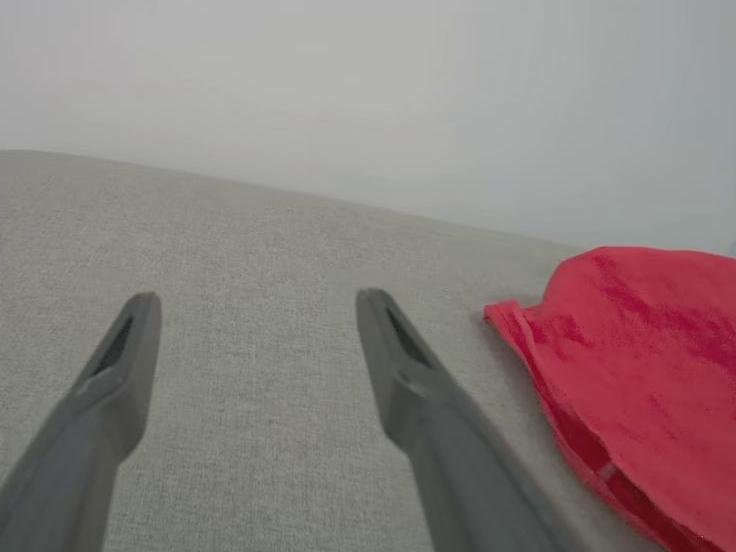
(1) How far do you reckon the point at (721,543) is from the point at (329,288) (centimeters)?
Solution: 22.4 centimeters.
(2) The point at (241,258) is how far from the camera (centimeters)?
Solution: 34.7 centimeters.
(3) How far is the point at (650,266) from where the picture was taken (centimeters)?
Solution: 34.0 centimeters.
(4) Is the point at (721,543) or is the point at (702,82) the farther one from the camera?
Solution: The point at (702,82).
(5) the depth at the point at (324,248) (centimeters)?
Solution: 38.6 centimeters.
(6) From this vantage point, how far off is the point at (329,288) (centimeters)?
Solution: 34.3 centimeters.
